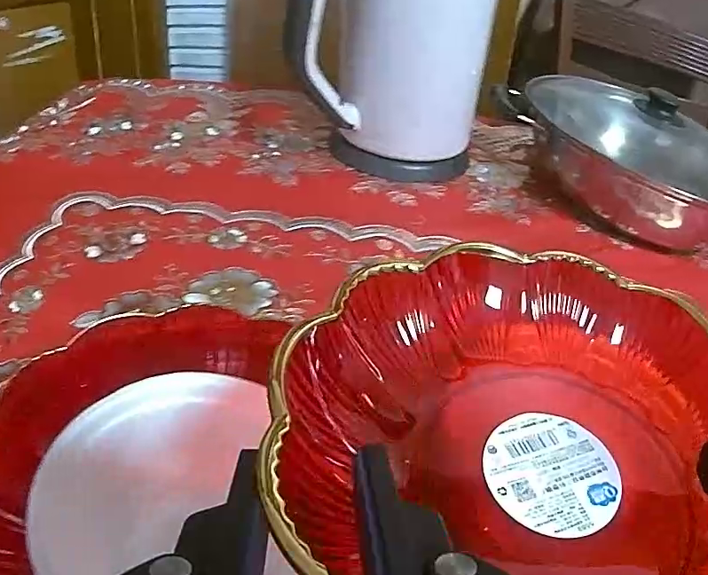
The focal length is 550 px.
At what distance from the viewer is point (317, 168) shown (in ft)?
1.561

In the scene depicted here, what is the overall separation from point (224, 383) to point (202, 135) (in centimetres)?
36.1

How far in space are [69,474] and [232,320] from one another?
0.353ft

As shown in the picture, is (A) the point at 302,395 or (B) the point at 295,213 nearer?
(A) the point at 302,395

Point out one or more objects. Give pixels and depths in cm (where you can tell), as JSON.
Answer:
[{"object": "white plate", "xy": [152, 468], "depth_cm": 19.5}, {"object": "white electric kettle", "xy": [409, 35], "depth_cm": 39.7}, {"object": "red glass bowl", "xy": [550, 389]}, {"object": "lidded steel pot", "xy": [640, 158]}]

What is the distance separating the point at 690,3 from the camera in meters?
0.833

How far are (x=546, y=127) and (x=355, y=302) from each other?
0.355 meters

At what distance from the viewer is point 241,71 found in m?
0.995

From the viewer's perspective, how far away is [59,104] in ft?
1.877

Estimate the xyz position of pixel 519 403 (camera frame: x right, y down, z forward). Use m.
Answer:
(0.051, 0.034, 0.159)

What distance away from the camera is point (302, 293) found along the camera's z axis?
34.8cm

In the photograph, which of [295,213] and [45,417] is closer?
[45,417]

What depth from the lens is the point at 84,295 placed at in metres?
0.327

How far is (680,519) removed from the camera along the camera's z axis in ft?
0.422

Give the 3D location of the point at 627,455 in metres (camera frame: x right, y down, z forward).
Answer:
(0.084, 0.049, 0.145)

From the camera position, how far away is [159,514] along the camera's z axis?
182 millimetres

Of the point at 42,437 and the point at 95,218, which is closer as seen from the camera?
the point at 42,437

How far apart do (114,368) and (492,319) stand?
0.162 metres
